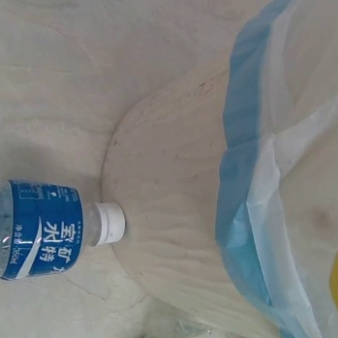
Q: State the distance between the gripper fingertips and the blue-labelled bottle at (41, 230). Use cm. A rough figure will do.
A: 16
